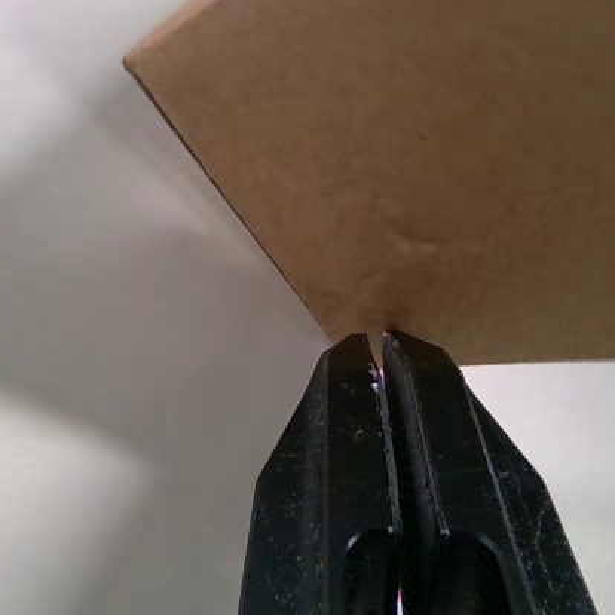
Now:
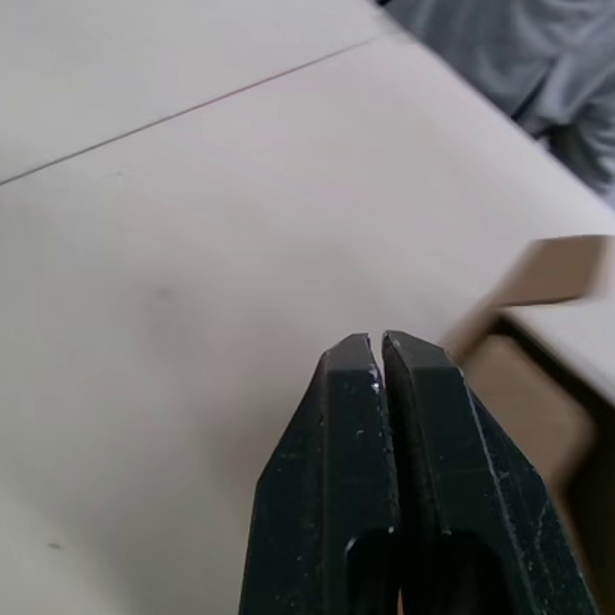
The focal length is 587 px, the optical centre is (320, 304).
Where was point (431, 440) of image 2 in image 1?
on the gripper
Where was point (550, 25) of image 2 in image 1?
out of view
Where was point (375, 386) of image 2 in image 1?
on the gripper
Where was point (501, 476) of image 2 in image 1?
on the gripper
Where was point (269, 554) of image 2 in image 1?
on the gripper
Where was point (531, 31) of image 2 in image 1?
out of view
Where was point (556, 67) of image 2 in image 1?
out of view
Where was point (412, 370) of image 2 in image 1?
on the gripper
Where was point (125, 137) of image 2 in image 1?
out of view
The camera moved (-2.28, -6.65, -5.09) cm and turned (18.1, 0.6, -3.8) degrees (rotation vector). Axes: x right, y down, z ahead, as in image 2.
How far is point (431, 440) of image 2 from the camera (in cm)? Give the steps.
Same point in image 1: it moves with the camera, so can't triangulate
Estimated depth ≈ 6.5 cm
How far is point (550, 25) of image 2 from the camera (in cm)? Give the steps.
Same point in image 1: out of view, so can't triangulate
Estimated depth ≈ 78.5 cm
